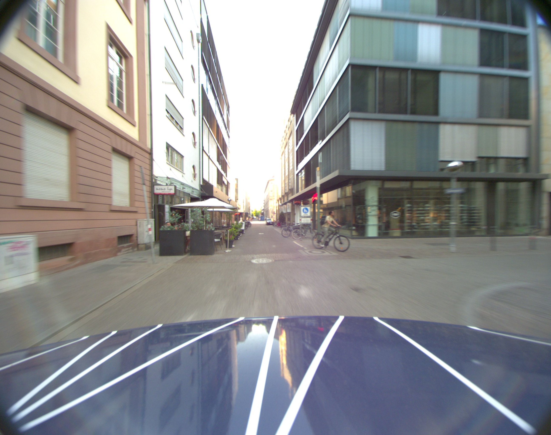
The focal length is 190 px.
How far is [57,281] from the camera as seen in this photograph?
4.92 metres

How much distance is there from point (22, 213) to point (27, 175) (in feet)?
3.40

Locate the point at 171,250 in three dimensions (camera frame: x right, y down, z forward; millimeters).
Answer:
(-4012, 1168, 7354)

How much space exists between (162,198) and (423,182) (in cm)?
1662

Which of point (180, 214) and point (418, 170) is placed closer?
point (418, 170)

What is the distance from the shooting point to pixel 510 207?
14.5 meters

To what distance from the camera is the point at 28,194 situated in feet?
15.6

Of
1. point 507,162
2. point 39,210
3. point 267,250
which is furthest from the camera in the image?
point 507,162

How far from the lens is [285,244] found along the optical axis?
1171cm

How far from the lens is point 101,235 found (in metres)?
6.62

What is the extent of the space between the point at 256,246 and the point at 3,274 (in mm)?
8412

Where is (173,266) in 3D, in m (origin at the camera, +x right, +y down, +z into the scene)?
(-3.46, 1.56, 6.49)

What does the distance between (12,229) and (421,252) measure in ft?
43.6

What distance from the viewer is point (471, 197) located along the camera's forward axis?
12.9 m

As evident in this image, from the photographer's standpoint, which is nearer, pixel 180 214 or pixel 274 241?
pixel 274 241

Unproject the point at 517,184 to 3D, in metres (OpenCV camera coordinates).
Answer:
(16.62, -2.46, 13.34)

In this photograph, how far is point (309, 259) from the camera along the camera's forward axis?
742 cm

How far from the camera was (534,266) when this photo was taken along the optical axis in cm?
625

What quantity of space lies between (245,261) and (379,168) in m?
10.3

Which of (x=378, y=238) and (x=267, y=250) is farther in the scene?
(x=378, y=238)

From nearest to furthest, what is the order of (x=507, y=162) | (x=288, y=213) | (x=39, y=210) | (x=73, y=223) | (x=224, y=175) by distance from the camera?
(x=39, y=210) → (x=73, y=223) → (x=507, y=162) → (x=224, y=175) → (x=288, y=213)

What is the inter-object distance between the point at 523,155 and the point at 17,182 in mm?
24303

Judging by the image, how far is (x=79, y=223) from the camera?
585 centimetres
